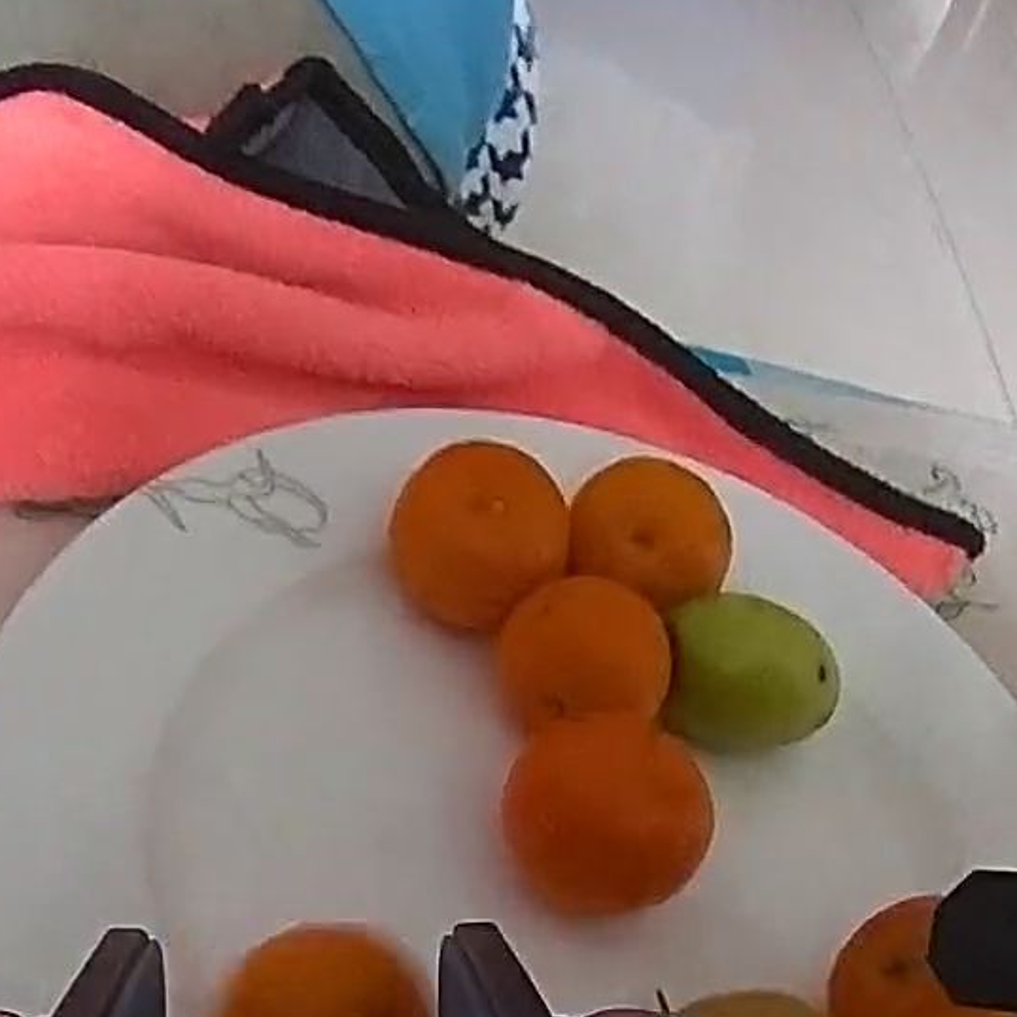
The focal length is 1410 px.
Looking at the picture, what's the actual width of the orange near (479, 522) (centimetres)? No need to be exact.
3 centimetres.
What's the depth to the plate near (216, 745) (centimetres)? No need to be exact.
23 centimetres.
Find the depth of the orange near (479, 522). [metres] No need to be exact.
0.25 metres.
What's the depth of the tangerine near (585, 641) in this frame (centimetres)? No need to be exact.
23 centimetres.
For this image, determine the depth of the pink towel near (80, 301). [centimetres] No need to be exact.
27 centimetres.
